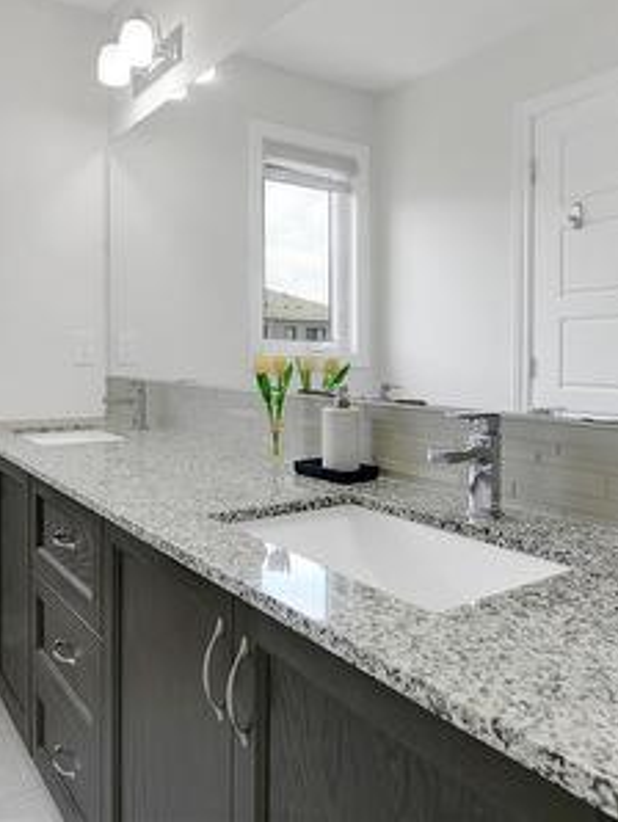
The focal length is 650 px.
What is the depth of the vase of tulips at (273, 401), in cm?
173.7
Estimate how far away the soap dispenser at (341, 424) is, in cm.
148.6
